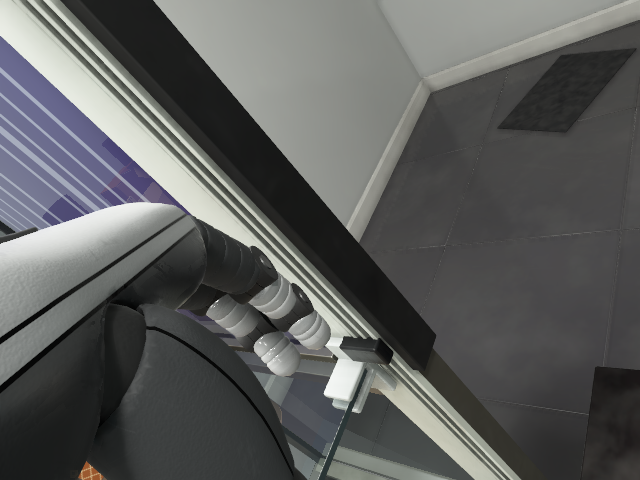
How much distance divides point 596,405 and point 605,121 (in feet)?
5.350

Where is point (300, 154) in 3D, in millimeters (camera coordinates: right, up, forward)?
(-84, 367, 2068)

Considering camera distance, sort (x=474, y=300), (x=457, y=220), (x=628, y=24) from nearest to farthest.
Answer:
1. (x=474, y=300)
2. (x=457, y=220)
3. (x=628, y=24)

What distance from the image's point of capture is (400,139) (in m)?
2.588

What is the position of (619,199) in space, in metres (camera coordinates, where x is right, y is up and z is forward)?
(0.962, 0.130, 1.549)

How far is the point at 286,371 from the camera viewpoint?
19.6 cm

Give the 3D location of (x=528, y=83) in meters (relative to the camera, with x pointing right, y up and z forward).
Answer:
(0.995, 0.747, 2.302)

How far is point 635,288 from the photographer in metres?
1.324

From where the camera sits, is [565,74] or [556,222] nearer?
[556,222]

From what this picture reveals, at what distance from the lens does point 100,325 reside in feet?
0.249

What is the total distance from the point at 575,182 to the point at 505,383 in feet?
2.613

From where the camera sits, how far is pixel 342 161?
2258 mm

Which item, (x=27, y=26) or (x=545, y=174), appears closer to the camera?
(x=27, y=26)

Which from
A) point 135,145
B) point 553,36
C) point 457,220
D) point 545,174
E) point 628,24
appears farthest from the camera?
point 553,36

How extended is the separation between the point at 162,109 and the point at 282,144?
1.808 m

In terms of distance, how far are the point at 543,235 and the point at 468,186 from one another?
487 millimetres

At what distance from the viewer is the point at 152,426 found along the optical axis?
0.252 ft

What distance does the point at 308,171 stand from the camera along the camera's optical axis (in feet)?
6.869

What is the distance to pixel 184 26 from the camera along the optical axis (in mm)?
1718

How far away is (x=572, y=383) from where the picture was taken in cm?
125.7

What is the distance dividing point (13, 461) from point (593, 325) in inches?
59.39

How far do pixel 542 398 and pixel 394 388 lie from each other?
1.099m

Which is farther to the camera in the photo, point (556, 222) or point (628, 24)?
point (628, 24)
